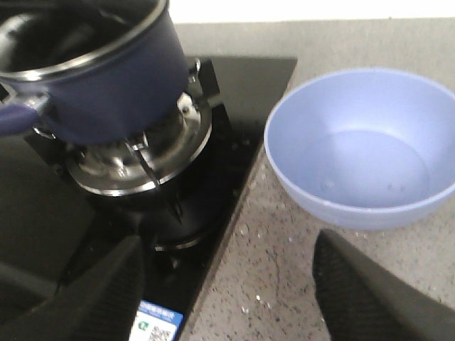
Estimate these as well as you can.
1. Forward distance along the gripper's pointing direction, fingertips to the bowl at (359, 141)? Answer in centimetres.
21.2
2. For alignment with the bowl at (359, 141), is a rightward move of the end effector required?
Yes
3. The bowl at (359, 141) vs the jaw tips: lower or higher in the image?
Higher
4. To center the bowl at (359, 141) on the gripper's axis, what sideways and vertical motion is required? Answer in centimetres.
right by 12.3 and down by 2.5
